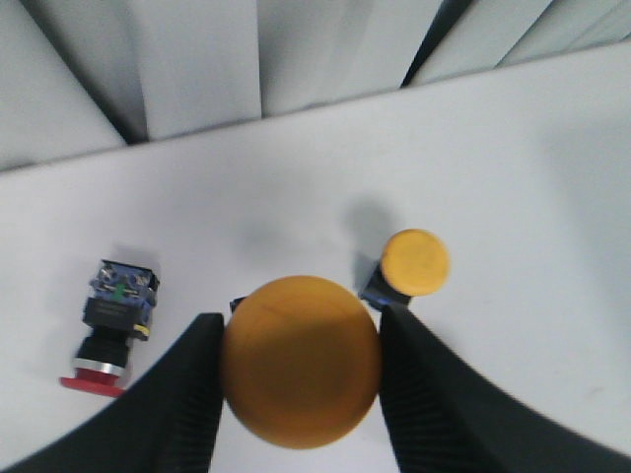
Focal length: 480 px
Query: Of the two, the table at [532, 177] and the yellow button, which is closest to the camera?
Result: The yellow button
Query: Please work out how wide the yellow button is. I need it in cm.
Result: Roughly 3.5 centimeters
